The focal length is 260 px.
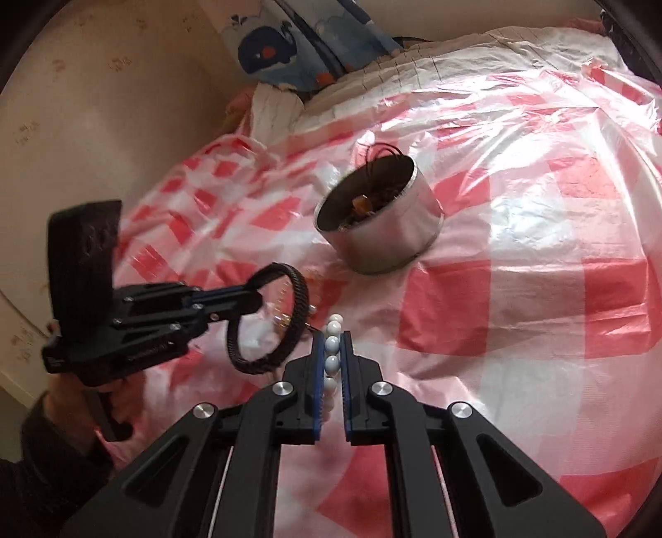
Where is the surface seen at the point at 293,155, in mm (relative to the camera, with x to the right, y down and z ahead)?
(-82, -259, 495)

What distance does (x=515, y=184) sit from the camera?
0.15 meters

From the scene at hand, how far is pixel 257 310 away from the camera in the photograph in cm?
18.5

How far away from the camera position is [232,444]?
62mm

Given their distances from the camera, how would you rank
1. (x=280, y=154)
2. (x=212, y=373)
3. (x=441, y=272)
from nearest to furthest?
(x=441, y=272) → (x=212, y=373) → (x=280, y=154)

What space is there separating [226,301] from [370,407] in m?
0.13

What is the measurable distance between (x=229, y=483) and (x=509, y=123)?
340 mm

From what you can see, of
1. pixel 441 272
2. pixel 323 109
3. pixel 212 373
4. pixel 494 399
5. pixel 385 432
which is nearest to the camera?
pixel 385 432

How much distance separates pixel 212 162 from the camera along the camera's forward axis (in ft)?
1.85

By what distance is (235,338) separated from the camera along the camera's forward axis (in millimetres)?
168

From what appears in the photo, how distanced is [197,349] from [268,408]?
0.20 m

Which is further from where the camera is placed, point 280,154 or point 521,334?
point 280,154

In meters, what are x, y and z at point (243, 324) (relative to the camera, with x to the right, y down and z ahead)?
(-0.083, 0.044, 0.226)

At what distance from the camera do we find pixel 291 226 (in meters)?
0.29

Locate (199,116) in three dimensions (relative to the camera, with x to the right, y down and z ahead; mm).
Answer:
(-624, -755, 903)

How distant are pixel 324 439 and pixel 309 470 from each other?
0.073 ft

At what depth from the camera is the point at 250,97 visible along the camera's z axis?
68.0cm

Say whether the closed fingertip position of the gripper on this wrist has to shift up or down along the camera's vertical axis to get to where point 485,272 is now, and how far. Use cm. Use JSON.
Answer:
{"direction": "up", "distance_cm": 3.9}

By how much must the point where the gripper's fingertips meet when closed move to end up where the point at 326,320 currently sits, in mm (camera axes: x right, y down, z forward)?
(-6, -6, 54)

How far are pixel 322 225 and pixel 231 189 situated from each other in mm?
439

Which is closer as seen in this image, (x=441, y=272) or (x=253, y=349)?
(x=441, y=272)

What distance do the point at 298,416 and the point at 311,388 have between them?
0.044 feet

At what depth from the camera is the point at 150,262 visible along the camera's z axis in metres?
0.38

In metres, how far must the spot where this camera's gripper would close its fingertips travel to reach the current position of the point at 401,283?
0.07

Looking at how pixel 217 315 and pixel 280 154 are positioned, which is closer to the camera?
pixel 217 315

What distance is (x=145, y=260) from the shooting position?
1.225 ft

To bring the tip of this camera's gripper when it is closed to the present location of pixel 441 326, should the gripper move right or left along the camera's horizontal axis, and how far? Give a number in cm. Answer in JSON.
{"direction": "right", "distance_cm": 6.0}
